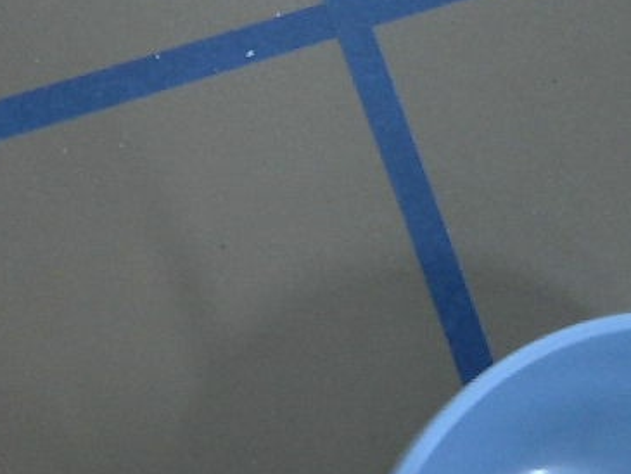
depth to the spot at pixel (578, 229) = 8.4 in
the spot at pixel (600, 71) distance from lens = 8.7 in
the spot at pixel (614, 28) → the spot at pixel (562, 440) length = 4.4 in
the spot at pixel (600, 71) to the spot at pixel (291, 440) dist = 5.0 in
nearer item, the spot at pixel (614, 28) vs the spot at pixel (133, 301) = The spot at pixel (133, 301)
the spot at pixel (562, 440) observed depth = 7.5 in
